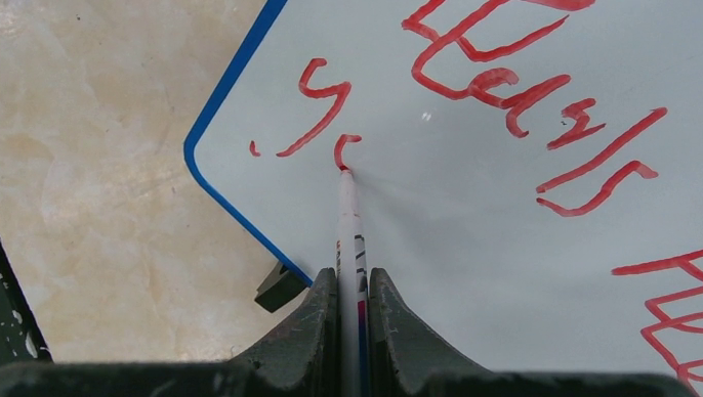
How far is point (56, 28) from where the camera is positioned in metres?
0.243

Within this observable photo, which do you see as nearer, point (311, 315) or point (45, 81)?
point (311, 315)

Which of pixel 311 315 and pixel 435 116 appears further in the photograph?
pixel 435 116

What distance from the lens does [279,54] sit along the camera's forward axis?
0.572 feet

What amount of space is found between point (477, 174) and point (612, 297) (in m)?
0.076

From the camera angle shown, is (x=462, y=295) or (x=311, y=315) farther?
(x=462, y=295)

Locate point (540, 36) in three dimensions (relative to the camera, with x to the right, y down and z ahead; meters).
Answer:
(0.057, -0.049, 0.132)

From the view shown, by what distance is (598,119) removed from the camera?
138mm

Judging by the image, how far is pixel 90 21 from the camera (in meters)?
0.245

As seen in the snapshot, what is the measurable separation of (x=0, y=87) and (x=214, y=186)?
0.126 metres

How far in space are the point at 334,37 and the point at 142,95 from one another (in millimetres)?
141

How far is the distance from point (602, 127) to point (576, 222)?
4.1 cm

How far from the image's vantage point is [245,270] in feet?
0.867

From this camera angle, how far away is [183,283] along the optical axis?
0.851 ft

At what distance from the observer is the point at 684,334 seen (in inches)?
6.61

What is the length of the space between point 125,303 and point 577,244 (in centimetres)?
23.8

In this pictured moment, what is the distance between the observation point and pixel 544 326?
197mm

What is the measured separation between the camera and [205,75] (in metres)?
0.255

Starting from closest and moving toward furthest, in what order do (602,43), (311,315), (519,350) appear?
(311,315) → (602,43) → (519,350)

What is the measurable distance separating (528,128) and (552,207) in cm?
3.5

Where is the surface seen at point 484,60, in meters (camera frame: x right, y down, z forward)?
(0.044, -0.045, 0.145)

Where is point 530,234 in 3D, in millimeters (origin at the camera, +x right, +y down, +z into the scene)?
(73, 15, 176)

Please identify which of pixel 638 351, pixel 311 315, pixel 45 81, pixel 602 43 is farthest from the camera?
pixel 45 81
